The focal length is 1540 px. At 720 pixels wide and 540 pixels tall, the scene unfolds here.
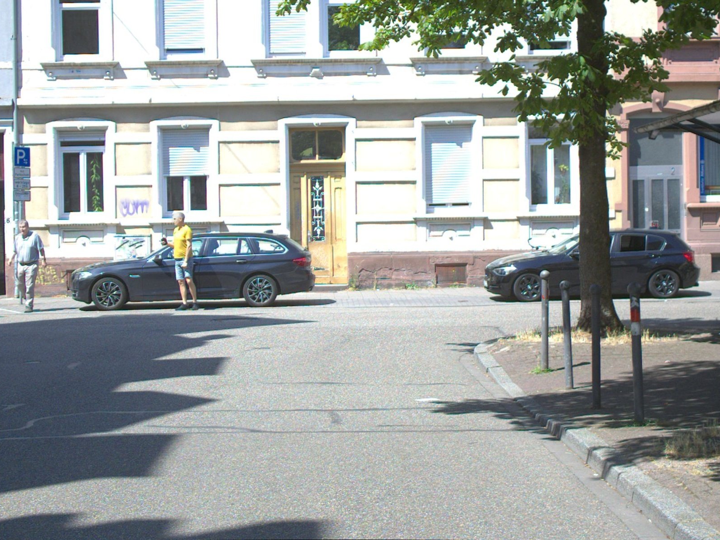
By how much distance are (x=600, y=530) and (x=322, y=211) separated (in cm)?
2741

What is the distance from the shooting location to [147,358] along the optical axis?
60.7 ft

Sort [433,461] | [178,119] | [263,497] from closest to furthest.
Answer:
[263,497] → [433,461] → [178,119]

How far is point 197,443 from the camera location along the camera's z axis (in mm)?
11317

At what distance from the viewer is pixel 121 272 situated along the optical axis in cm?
3026

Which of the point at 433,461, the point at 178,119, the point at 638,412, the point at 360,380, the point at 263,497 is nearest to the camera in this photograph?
the point at 263,497

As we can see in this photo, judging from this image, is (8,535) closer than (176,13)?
Yes

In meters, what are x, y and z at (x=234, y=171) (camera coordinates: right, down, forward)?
(-2.86, -2.23, 35.14)

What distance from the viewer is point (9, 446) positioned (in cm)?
1145

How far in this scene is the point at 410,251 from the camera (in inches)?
1386

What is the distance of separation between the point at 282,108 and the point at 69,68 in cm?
493

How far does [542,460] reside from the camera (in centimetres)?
1041

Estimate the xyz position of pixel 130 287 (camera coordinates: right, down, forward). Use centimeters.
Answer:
(-451, 34, 3022)

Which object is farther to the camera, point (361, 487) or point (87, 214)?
point (87, 214)

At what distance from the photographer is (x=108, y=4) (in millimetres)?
35075

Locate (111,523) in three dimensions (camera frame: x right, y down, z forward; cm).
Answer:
(-133, 135, 824)

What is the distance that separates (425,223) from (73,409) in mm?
22081

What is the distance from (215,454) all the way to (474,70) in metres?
25.2

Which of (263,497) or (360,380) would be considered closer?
(263,497)

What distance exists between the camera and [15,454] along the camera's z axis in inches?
432

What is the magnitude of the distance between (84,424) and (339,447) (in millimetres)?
2512

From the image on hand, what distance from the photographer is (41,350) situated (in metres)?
20.3

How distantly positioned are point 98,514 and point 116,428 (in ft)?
12.0
